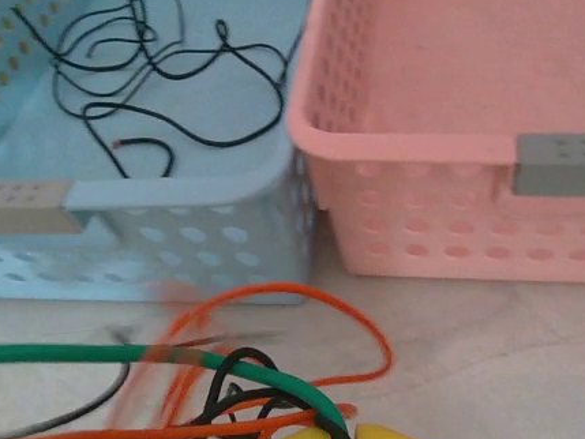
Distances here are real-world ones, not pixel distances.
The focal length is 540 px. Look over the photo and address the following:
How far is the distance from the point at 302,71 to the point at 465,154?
0.062 metres

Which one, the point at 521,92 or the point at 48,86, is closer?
the point at 521,92

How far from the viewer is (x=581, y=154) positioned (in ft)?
0.437

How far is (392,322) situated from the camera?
205 millimetres

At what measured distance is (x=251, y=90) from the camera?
31.0 centimetres

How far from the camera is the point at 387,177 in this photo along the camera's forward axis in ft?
0.512

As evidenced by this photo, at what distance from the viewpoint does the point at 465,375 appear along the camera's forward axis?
186 millimetres

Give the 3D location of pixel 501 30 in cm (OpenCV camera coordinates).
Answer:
(11.9, -10.8, 30.3)

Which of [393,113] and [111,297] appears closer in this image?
[111,297]

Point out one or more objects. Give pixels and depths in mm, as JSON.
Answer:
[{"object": "blue basket", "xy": [179, 248], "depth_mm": 187}]

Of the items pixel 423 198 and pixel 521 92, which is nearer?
pixel 423 198

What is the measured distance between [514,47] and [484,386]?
0.648 feet

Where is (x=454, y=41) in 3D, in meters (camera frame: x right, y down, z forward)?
(0.093, -0.101, 0.305)

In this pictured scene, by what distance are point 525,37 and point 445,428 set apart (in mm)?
225

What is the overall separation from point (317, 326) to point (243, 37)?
211 millimetres

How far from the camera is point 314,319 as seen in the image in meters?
0.213

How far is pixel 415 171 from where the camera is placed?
151mm

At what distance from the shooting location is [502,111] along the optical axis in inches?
10.33
